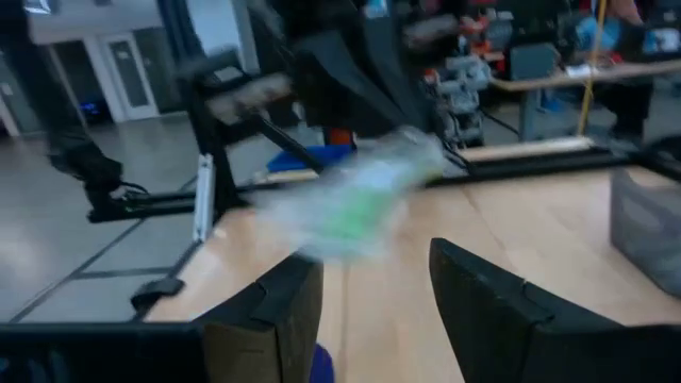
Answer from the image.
Input: How far is the fingertip position from the grey bin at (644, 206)?
(A) 36 cm (B) 19 cm (C) 10 cm
Output: A
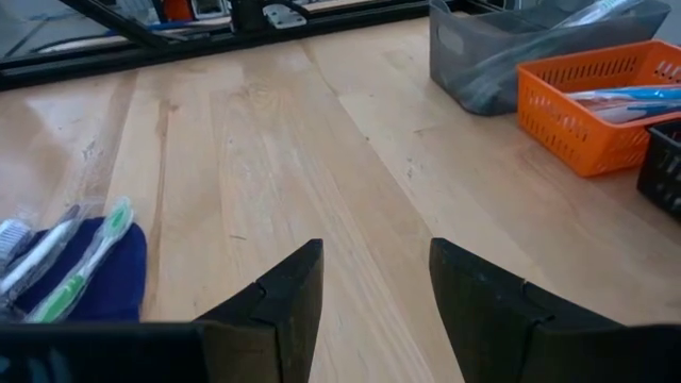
Input: How far is the fingertip position from the grey bin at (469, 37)?
(A) 15 cm (B) 29 cm
Output: B
